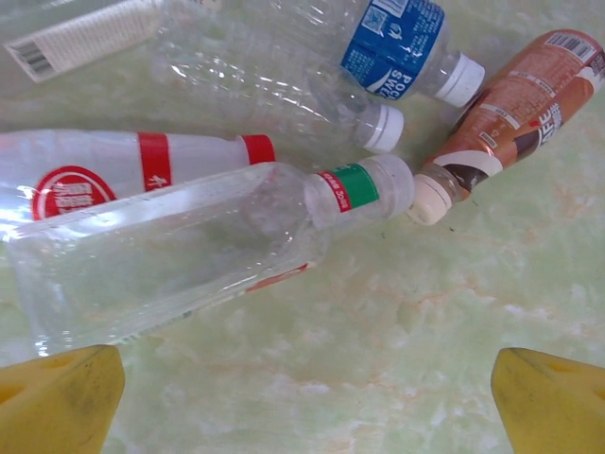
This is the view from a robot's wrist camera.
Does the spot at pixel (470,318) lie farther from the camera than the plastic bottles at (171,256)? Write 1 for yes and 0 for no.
1
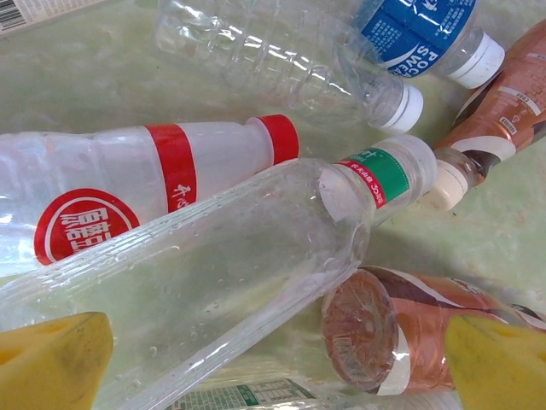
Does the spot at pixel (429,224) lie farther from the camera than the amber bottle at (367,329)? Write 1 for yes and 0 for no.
1
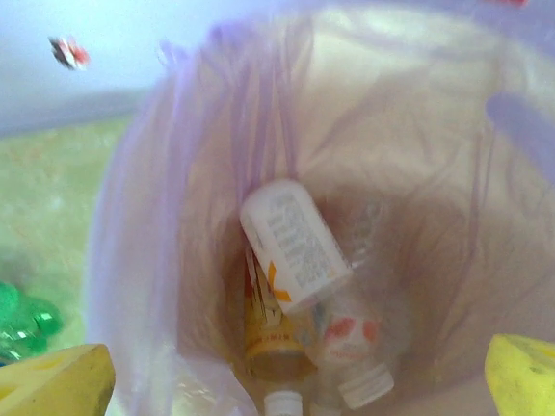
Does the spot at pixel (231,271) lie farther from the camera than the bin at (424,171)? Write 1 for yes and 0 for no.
1
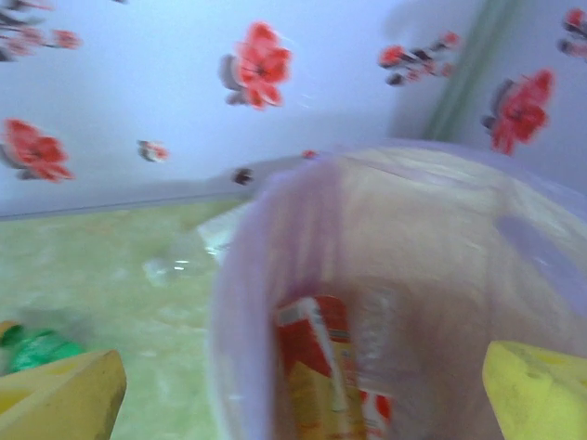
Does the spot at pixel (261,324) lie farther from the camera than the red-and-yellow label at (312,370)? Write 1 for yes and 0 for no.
0
